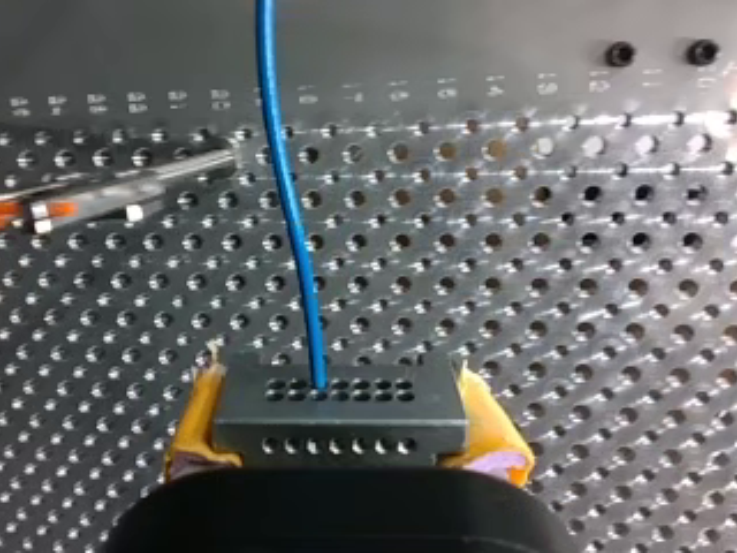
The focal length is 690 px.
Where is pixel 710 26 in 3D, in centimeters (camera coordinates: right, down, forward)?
(13.0, -9.5, 27.6)

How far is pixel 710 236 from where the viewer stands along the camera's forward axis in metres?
0.296

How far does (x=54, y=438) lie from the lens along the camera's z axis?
370 mm

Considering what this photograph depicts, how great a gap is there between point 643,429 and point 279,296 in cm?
17.8

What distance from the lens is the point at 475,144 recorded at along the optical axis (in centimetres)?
29.9

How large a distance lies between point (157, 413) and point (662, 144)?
27.0 cm

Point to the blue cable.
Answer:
(291,197)

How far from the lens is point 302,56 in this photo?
0.299m

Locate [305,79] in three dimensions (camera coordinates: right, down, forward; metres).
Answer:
(-0.028, -0.085, 0.302)

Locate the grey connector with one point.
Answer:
(339, 406)

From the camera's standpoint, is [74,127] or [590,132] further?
[74,127]

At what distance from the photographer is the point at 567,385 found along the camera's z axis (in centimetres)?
32.2

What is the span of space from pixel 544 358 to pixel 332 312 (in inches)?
3.91

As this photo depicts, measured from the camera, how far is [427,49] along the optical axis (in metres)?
0.292

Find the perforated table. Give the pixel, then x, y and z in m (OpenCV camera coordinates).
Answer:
[586, 286], at (0.096, 0.005, 0.313)

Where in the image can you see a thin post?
(86, 197)

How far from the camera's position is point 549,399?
324 mm

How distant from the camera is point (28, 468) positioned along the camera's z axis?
0.379 meters

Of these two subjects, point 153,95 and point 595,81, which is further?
point 153,95

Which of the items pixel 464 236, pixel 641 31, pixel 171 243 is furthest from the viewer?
pixel 171 243

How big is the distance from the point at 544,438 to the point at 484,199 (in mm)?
117
